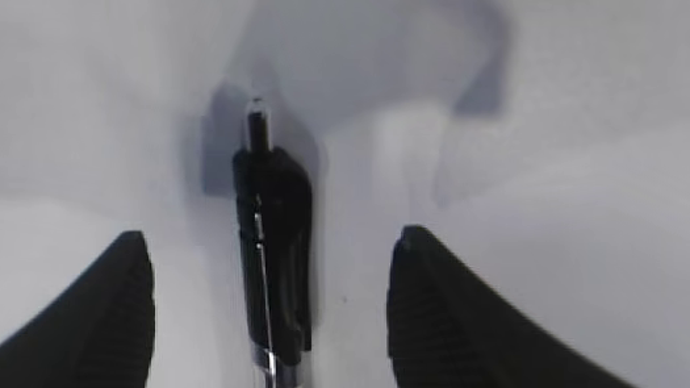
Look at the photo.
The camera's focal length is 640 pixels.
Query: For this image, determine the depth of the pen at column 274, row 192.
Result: 5.1 inches
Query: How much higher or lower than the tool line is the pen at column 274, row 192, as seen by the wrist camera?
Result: up 0.2 inches
